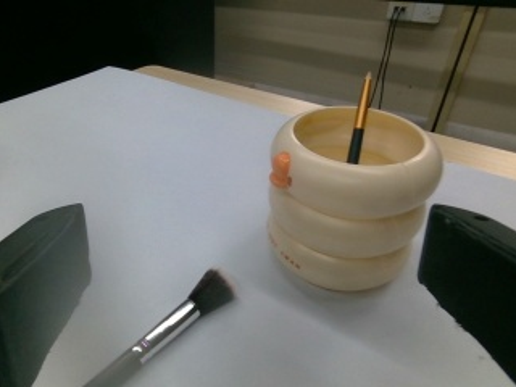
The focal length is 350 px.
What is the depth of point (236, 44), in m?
1.71
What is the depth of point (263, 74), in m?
1.71
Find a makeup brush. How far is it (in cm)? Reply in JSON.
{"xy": [165, 332], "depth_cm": 21.2}
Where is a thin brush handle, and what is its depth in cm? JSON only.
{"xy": [358, 120], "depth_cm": 23.9}
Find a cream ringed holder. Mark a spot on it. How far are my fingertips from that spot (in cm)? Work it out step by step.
Where the fingertips would meet: pixel (249, 213), depth ≈ 11.2 cm
Cream ringed holder: pixel (350, 197), depth ≈ 19.0 cm
Ahead = object depth - fingertip depth = 19.0 - 11.2 = 7.8 cm
Right of the fingertips ≈ 6.1 cm
Down from the fingertips ≈ -0.4 cm
Total distance = √(ahead² + right² + down²) = √(7.8² + 6.1² + (-0.4)²) = 9.9 cm
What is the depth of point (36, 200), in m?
0.34
